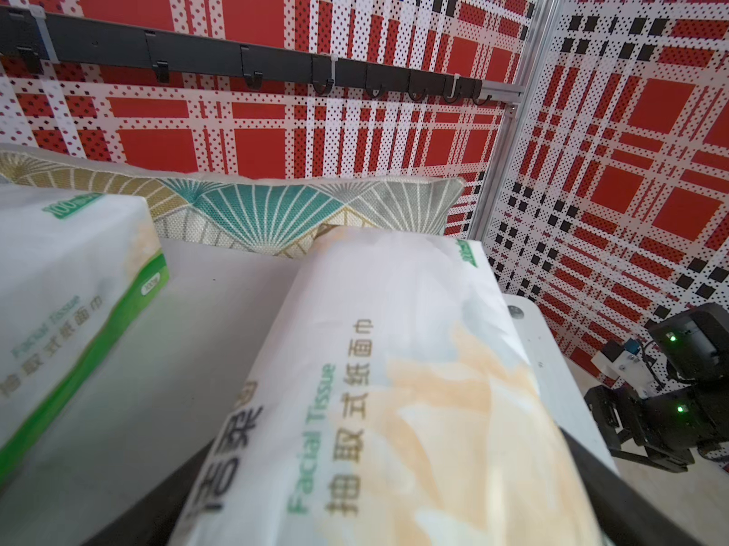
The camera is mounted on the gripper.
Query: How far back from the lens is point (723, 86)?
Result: 42.0 centimetres
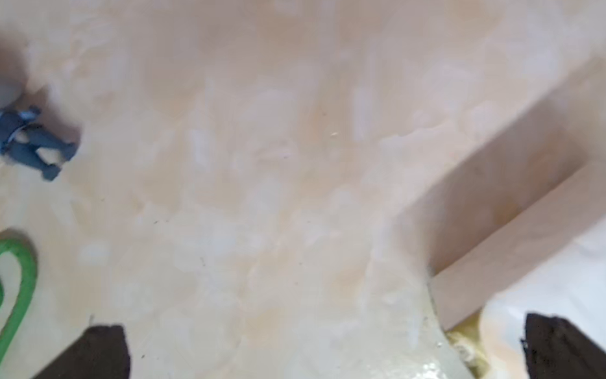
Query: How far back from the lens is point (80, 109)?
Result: 22.9 centimetres
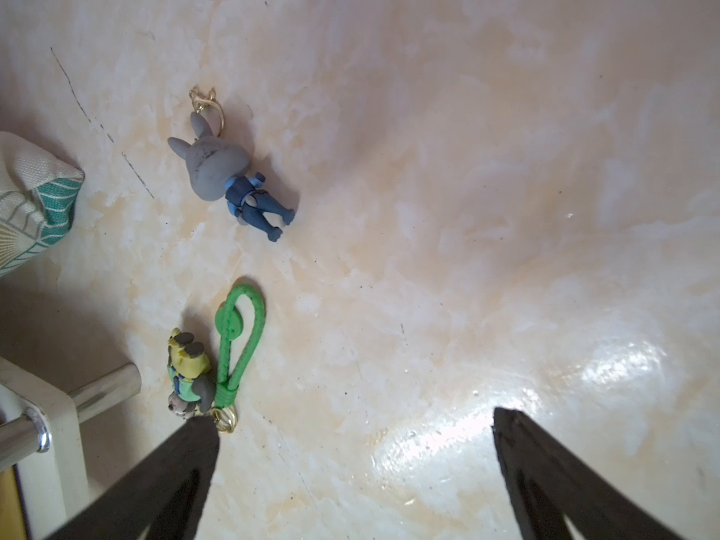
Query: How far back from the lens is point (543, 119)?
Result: 12.3 centimetres
